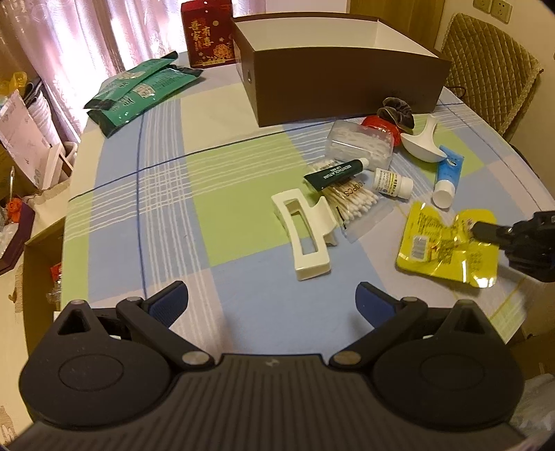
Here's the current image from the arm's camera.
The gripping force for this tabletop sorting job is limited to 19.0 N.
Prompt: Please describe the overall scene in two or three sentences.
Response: A table covered with a striped cloth holds an assortment of small items, including packets, a white object with a rectangular opening, and a clear plastic container. A large open box stands at the far side of the table. Black gripper parts are visible at the bottom and right edges of the view.

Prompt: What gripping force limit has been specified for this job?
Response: The gripping force limit is 19.0 N.

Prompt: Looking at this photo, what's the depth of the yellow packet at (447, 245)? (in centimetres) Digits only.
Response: 20.8

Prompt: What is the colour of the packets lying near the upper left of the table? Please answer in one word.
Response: Green

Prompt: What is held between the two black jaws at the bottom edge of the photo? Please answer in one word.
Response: Nothing

